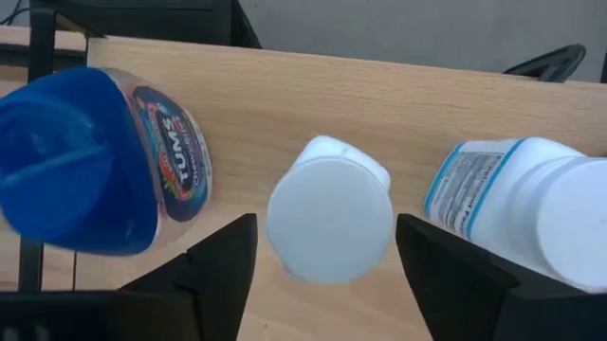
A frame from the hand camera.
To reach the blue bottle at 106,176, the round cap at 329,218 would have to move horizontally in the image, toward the left.
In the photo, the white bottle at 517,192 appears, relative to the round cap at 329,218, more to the right.
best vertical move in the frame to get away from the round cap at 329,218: down
